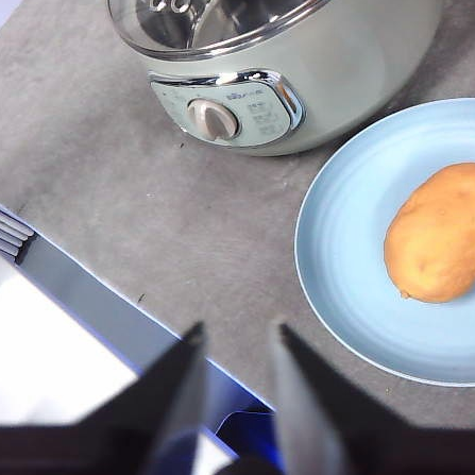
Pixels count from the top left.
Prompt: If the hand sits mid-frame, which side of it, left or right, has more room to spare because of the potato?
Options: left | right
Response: left

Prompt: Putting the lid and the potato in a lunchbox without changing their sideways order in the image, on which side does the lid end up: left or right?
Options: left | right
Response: left

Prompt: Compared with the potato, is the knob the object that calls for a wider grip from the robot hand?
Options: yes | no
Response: no

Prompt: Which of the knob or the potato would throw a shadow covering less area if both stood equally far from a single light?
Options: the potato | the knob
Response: the knob

